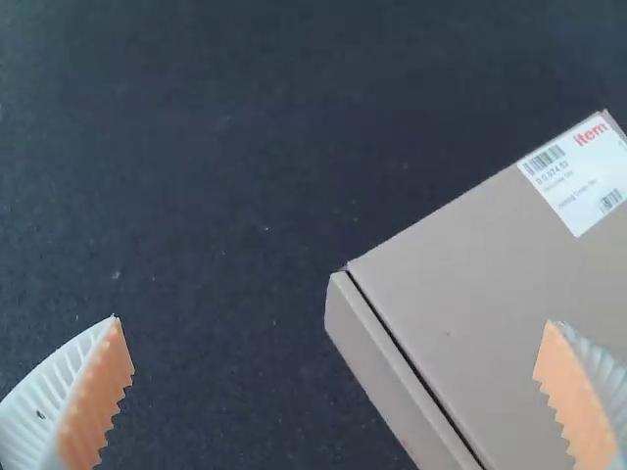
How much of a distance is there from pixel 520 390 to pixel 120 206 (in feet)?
0.821

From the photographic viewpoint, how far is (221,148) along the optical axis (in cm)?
32.9

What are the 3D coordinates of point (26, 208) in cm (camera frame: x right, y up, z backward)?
(-20.9, 2.5, -30.5)

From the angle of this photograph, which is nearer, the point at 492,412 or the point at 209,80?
the point at 492,412

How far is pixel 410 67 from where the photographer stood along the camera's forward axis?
36.5 centimetres

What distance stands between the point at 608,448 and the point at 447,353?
4.45 inches

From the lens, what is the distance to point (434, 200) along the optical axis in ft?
1.067

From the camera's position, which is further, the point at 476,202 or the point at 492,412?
the point at 476,202

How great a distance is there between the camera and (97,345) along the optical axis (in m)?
0.110

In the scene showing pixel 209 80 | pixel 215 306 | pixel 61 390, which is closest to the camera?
pixel 61 390

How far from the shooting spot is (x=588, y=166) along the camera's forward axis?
0.778 feet

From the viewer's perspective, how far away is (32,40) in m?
0.362

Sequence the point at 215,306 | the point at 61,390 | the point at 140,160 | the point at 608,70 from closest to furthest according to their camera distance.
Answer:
the point at 61,390
the point at 215,306
the point at 140,160
the point at 608,70

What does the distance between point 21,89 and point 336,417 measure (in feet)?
1.110

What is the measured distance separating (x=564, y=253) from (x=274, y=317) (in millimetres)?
157

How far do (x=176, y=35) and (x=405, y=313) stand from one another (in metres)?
0.286

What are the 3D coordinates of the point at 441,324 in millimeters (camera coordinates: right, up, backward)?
(39, -30, -202)

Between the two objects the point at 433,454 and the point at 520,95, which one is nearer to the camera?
the point at 433,454

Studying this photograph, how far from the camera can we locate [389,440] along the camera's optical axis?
0.887ft

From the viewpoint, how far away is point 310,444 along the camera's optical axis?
267mm

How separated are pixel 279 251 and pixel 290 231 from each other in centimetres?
1.3

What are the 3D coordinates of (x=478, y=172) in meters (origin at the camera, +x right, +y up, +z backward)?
(0.090, 0.046, -0.336)

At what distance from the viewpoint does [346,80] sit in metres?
0.355
